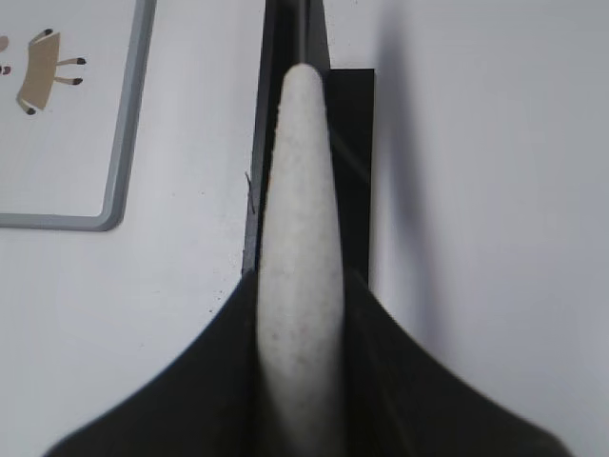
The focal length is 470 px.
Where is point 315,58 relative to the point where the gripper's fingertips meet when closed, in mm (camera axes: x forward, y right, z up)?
(98, 5, 97)

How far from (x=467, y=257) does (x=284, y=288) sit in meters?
0.222

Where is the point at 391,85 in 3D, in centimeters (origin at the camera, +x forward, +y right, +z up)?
(31.5, 5.7, 8.5)

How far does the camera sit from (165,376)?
2.93 inches

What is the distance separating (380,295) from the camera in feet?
0.944

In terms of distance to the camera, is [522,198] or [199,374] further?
[522,198]

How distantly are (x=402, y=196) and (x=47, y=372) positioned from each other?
9.97 inches

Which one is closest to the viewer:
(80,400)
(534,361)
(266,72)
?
(266,72)

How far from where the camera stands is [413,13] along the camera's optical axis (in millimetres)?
323

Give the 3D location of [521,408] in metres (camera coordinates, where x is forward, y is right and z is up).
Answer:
(0.266, 0.122, -0.112)

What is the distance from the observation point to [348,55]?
0.323 m

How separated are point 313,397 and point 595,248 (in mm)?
260

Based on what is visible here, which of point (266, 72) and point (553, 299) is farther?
point (553, 299)

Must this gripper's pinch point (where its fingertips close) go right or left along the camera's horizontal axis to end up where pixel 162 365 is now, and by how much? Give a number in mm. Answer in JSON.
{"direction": "left", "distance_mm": 89}

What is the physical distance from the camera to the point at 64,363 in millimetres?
301

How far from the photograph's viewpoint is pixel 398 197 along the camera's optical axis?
0.980 feet

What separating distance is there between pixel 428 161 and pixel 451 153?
15mm

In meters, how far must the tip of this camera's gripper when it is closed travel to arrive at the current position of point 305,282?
0.034

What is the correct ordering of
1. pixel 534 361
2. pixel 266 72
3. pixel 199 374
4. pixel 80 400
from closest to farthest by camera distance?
pixel 199 374 < pixel 266 72 < pixel 534 361 < pixel 80 400

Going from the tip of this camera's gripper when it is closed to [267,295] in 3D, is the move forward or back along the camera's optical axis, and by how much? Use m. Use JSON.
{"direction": "back", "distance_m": 0.031}

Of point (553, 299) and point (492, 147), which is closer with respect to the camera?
point (553, 299)

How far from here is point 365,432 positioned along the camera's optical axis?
7.4 cm

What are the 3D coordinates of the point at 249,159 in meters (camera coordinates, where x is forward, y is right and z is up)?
(0.316, -0.038, 0.035)

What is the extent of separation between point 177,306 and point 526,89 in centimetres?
26.4

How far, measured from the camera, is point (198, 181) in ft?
1.039

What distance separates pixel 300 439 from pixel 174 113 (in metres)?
0.286

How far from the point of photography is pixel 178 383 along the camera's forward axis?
72 mm
